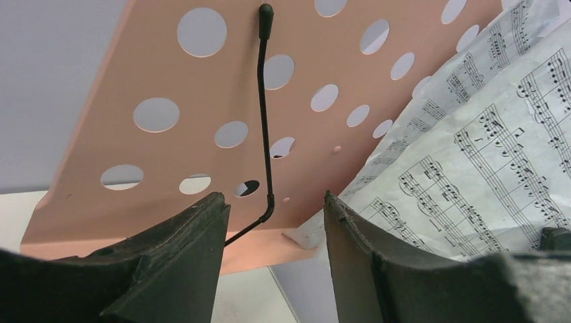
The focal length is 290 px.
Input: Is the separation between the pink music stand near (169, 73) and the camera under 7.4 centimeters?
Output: No
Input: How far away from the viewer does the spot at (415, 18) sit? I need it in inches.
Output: 6.5 inches
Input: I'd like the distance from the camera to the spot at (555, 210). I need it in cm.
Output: 20.0 centimeters
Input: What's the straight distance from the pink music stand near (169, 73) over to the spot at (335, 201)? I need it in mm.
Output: 88 millimeters
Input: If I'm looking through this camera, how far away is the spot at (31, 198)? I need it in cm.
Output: 55.4 centimeters
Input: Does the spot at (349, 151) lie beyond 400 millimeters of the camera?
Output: No
